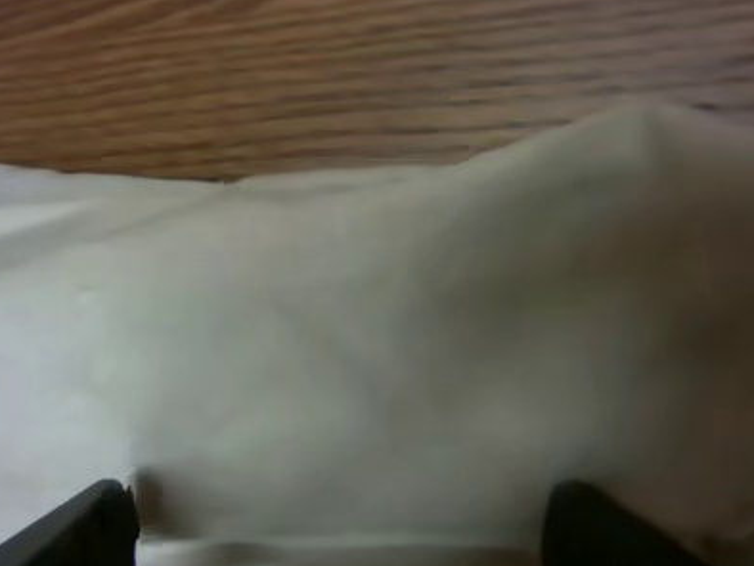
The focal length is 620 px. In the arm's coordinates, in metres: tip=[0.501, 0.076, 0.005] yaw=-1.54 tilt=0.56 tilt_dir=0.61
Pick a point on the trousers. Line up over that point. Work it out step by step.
Trousers: at (366, 347)
Spot straight below the gripper: (367, 489)
Error right in the picture ~ 0.000 m
Error up in the picture ~ 0.025 m
Picture right, in the arm's axes = (cos(yaw), sin(yaw)) = (cos(-1.54), sin(-1.54)) = (0.031, -1.000)
Picture up, in the arm's axes = (-sin(yaw), cos(yaw)) = (1.000, 0.031)
Move = error right * picture right + error up * picture up = 0.000 * (0.031, -1.000) + 0.025 * (1.000, 0.031) = (0.025, 0.001) m
New position = tip + move = (0.501, 0.076) + (0.025, 0.001) = (0.526, 0.077) m
Length of the move = sqrt(0.025**2 + 0.001**2) = 0.025 m
Lined up already (within 0.02 m)? 0.025 >= 0.02, so no
